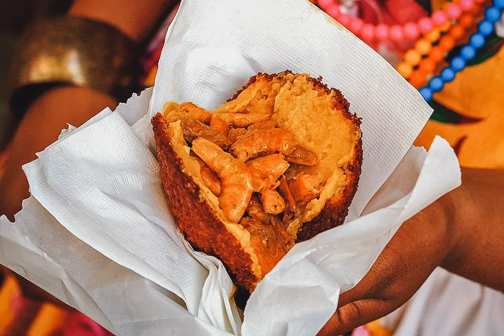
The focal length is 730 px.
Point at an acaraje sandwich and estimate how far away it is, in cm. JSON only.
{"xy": [260, 169], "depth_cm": 32.4}
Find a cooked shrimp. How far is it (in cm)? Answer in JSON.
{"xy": [228, 178], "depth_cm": 31.7}
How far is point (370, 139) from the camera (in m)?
0.355
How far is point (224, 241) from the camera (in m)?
0.307
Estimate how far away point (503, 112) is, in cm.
43.4
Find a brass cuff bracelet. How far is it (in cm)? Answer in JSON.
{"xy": [72, 60], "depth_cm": 43.9}
